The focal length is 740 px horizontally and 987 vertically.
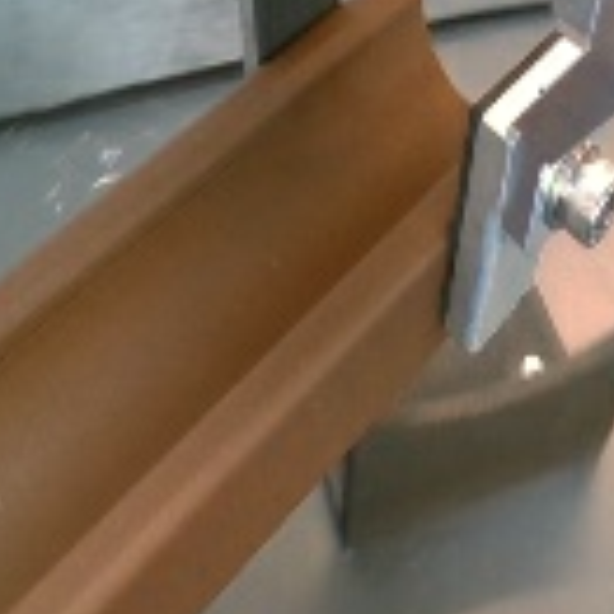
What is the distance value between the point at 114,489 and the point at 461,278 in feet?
0.222

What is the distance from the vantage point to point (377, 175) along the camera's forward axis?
0.530 ft

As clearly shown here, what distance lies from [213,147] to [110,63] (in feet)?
0.937

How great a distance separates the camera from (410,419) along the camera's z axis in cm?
24.8

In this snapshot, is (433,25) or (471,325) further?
(433,25)

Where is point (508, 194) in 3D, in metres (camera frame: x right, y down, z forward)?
(0.032, -0.014, 0.117)

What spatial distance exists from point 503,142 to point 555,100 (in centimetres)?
1.0

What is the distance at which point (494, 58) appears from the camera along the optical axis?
17.35 inches

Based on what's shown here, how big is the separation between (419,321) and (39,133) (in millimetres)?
321

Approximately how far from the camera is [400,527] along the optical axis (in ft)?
0.975

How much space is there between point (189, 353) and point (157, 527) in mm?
33

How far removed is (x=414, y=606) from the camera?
0.925ft

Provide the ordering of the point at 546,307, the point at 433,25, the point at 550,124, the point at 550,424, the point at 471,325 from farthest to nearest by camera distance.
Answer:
1. the point at 433,25
2. the point at 546,307
3. the point at 550,424
4. the point at 471,325
5. the point at 550,124

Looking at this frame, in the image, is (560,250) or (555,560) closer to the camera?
(555,560)

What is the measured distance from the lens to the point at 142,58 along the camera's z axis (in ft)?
1.348

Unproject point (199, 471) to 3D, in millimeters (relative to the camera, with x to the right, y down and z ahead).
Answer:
(-17, 19, 115)

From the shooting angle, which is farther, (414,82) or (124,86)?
(124,86)

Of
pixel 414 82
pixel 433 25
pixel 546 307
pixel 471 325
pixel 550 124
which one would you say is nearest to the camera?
pixel 550 124

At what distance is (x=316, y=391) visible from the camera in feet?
0.407

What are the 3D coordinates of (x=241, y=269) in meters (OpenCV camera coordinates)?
(-0.013, -0.005, 0.145)

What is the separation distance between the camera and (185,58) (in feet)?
1.362

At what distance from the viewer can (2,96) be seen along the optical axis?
1.307ft
